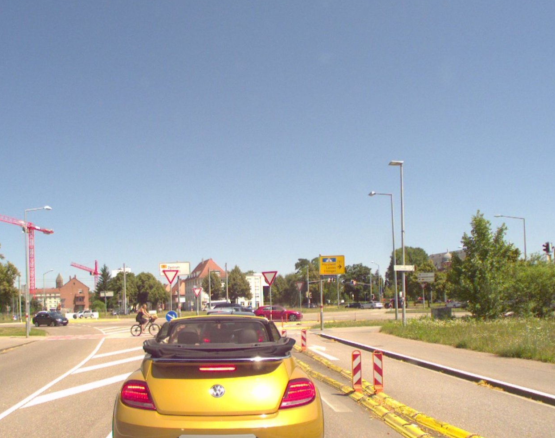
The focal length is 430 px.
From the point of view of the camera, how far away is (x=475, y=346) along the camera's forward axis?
12803mm

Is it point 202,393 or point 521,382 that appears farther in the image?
point 521,382

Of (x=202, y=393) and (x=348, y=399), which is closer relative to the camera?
(x=202, y=393)

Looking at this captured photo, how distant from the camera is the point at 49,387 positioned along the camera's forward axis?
306 inches

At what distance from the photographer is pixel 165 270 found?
68.2 feet

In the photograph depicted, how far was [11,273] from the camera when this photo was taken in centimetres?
3399

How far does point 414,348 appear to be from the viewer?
44.4ft

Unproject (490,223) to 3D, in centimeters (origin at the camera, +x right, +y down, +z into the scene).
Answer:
(1092, 48, 2488)

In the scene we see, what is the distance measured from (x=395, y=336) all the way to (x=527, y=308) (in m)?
10.1

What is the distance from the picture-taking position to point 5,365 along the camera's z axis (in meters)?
11.9

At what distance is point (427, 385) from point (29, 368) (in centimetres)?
1031

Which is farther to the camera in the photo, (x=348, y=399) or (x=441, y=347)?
(x=441, y=347)

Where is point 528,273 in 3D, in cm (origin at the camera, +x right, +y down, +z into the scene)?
(1360, 321, 2582)

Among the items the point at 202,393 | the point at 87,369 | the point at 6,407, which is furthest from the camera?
the point at 87,369

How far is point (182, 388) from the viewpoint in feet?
10.3

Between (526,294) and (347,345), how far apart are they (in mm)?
13252

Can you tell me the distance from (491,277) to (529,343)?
14449mm

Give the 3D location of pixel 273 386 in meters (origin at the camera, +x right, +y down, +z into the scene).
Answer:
(-0.04, 1.31, 3.29)

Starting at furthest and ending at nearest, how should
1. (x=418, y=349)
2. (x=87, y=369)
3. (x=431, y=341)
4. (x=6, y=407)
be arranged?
(x=431, y=341) > (x=418, y=349) > (x=87, y=369) > (x=6, y=407)

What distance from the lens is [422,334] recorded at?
53.1 ft

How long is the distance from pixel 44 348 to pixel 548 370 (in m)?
18.0

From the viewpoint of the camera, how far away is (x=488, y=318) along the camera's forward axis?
77.3 feet

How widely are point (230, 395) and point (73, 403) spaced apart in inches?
179
